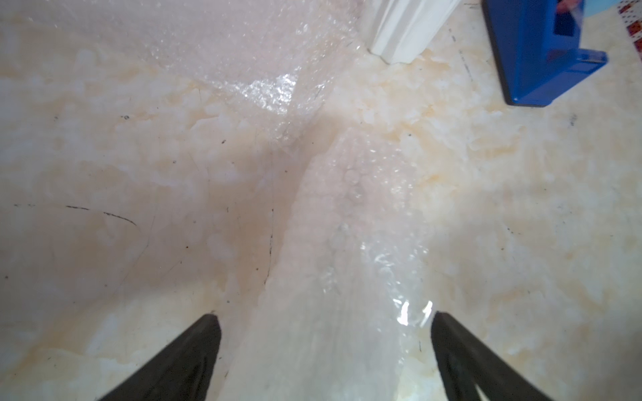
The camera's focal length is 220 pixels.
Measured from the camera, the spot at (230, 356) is sixteen centimetres away.
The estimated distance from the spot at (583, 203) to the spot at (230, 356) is forty centimetres.
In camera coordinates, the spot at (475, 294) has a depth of twenty-one centimetres.
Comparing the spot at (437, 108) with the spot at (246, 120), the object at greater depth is the spot at (437, 108).
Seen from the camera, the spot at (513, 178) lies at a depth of twenty-five centimetres.
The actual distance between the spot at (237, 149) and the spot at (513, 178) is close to twenty-nine centimetres.
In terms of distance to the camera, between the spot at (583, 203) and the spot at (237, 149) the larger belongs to the spot at (583, 203).
